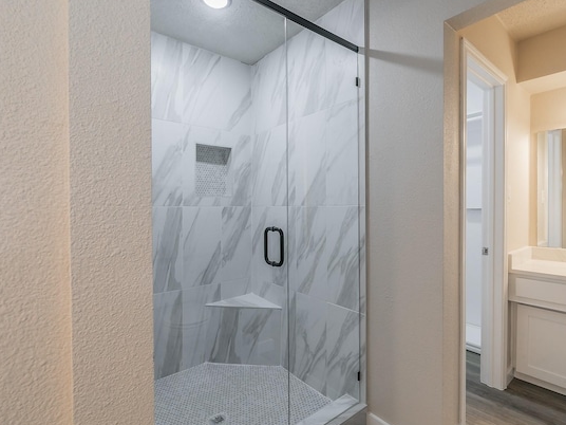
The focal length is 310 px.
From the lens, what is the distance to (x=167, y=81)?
2332mm

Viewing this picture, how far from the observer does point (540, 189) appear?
2513mm

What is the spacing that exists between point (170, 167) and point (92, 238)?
182 centimetres

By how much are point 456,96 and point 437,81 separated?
16 centimetres

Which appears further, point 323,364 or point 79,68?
point 323,364

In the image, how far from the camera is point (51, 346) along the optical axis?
0.66 metres

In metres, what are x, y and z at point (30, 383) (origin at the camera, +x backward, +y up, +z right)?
(-0.64, -0.33, -0.49)

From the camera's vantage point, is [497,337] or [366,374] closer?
[366,374]

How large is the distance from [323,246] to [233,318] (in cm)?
100

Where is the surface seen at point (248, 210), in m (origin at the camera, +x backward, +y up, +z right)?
(-2.67, 0.01, -0.29)

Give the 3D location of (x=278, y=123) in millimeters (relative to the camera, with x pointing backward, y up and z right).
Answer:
(-2370, 682, -31)

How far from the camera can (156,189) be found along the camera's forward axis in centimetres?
234

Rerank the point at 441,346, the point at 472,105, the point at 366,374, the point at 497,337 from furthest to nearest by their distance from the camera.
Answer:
1. the point at 472,105
2. the point at 497,337
3. the point at 366,374
4. the point at 441,346

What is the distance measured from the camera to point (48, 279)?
66cm

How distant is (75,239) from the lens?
659 mm

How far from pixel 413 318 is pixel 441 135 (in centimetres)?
94

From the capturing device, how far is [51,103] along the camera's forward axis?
0.66m

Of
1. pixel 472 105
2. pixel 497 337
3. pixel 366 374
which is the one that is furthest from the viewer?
pixel 472 105

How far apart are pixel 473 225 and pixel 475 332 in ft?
3.41

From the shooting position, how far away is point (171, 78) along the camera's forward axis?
235 cm

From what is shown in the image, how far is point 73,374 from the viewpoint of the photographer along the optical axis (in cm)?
66

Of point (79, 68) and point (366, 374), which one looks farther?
point (366, 374)

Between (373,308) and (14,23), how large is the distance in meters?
1.84
